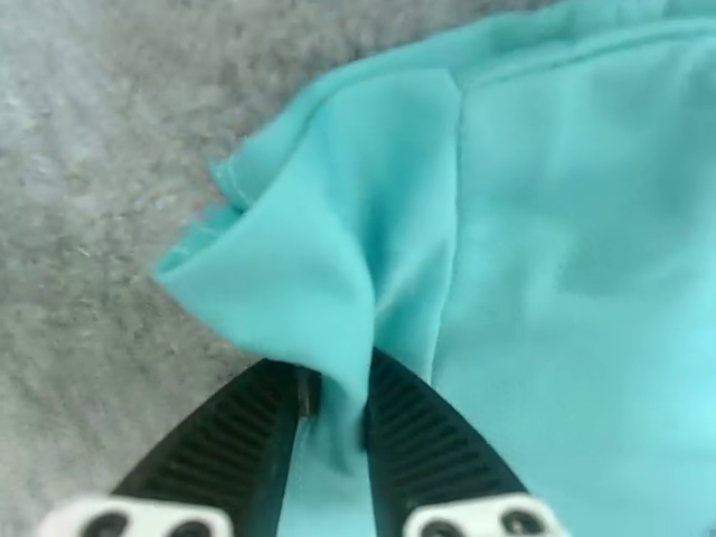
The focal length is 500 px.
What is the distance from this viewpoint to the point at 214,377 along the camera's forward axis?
12.9cm

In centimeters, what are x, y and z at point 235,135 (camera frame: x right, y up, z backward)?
(-2.7, 2.7, -10.3)

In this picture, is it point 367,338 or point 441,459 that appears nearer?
point 441,459

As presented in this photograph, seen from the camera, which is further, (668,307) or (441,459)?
(668,307)

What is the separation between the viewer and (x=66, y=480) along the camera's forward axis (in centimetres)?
14.6

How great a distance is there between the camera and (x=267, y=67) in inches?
3.82

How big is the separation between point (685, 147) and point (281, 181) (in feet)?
0.268

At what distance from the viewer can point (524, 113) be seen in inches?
3.92

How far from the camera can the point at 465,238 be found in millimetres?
111

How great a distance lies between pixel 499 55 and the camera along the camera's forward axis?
9.6 centimetres

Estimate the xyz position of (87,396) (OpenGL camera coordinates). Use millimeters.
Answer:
(-73, -33, -132)

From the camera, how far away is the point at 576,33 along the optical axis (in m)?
0.094

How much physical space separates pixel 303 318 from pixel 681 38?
0.094 meters

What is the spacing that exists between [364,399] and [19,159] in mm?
88

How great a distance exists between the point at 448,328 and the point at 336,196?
41 millimetres

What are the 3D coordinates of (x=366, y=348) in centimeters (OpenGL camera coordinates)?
(-0.1, -1.8, -11.6)

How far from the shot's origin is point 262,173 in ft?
0.341

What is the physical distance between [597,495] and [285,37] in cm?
13.8

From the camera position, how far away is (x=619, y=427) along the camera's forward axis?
0.129m

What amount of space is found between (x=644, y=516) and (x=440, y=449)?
0.089 m

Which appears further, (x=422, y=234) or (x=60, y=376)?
(x=60, y=376)
